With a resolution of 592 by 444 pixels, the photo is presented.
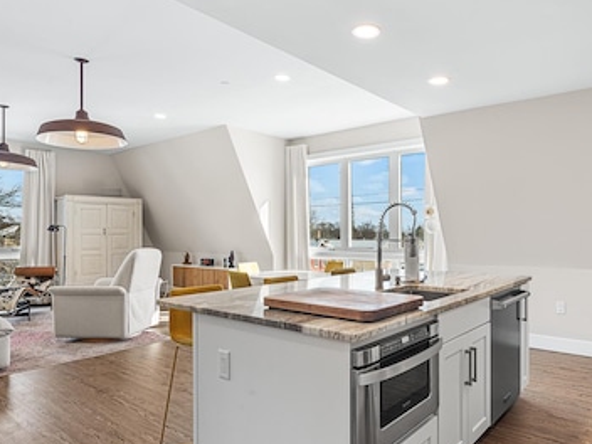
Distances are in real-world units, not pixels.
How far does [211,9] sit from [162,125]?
13.0 ft

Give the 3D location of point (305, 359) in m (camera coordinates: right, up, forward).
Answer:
(0.04, -0.50, 1.66)

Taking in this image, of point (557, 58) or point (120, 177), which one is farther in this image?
point (120, 177)

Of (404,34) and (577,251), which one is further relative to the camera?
(577,251)

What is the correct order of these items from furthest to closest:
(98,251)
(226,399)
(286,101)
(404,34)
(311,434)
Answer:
(98,251) > (286,101) > (404,34) > (226,399) > (311,434)

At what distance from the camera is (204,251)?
846 centimetres

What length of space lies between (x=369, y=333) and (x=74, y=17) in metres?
2.93

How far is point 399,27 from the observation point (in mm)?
2640

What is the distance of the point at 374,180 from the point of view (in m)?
6.08

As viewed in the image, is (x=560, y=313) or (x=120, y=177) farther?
(x=120, y=177)

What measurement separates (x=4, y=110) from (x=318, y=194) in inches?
153

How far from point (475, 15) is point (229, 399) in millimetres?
2322

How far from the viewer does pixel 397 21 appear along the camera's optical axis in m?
2.56

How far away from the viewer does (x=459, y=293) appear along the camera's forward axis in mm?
2398

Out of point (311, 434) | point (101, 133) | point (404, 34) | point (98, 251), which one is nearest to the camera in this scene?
point (311, 434)

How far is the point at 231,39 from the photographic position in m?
3.49

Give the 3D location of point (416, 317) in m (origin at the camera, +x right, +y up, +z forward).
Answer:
(0.50, -0.39, 1.80)

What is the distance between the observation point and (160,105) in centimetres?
534

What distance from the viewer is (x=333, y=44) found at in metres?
2.92

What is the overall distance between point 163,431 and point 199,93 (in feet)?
10.8

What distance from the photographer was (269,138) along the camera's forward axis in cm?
679

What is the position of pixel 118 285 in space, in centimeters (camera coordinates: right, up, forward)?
(-195, -72, 552)

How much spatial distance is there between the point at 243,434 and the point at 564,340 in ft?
11.8
